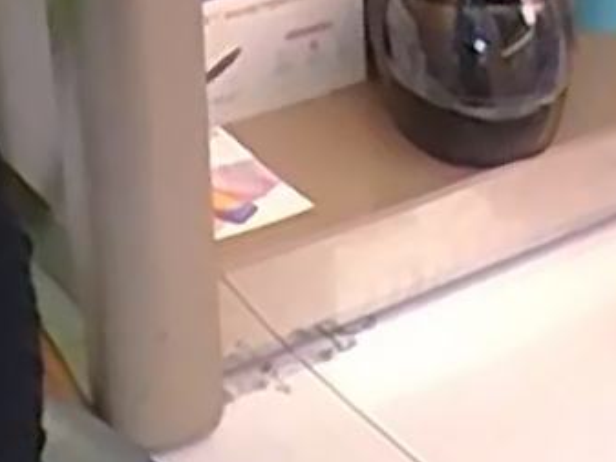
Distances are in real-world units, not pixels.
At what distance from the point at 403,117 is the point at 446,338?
303 millimetres

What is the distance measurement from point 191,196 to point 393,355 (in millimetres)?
492

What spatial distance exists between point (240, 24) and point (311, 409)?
50.8cm

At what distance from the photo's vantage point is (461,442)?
1.575 metres

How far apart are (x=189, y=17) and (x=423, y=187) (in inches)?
22.80

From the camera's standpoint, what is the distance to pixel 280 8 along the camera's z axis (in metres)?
1.804

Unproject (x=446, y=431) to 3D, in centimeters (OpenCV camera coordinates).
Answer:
(15.6, 22.6, 159.6)

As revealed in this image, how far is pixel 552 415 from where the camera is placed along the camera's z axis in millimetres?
1641

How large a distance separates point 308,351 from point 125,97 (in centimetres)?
48.4

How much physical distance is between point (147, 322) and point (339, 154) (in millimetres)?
522

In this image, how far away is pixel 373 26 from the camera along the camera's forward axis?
5.876ft

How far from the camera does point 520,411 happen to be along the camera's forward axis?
1.656 m

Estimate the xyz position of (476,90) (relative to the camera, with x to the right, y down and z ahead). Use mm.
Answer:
(199, -167, 1686)

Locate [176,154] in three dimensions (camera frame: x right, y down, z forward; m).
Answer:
(-0.120, -0.070, 1.325)

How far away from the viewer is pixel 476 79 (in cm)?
167.5

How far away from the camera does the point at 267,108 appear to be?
1.840m

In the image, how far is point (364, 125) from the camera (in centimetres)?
183.2

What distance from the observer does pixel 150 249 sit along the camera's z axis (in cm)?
136.2
